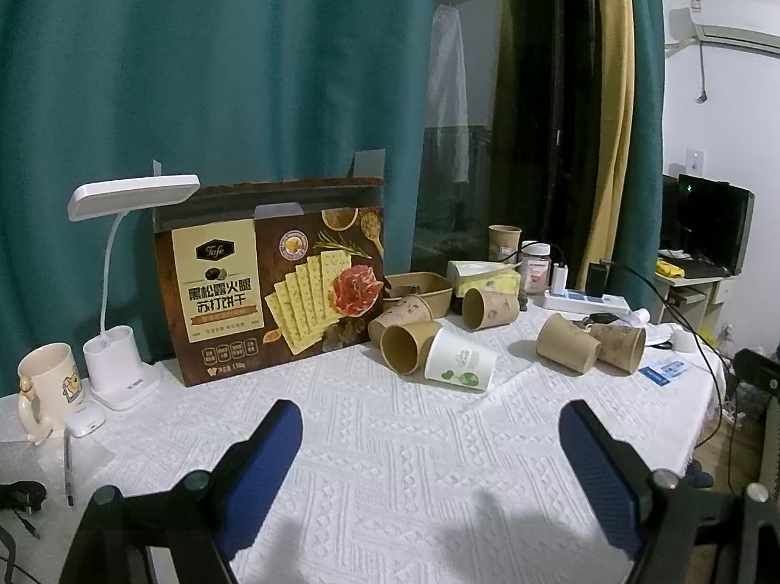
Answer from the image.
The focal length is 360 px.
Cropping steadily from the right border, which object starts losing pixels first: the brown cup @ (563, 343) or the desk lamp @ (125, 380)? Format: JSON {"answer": "the brown cup"}
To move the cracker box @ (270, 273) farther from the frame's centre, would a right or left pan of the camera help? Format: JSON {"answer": "right"}
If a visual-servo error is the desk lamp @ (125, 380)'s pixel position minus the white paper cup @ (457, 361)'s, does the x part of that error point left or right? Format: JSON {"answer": "left"}
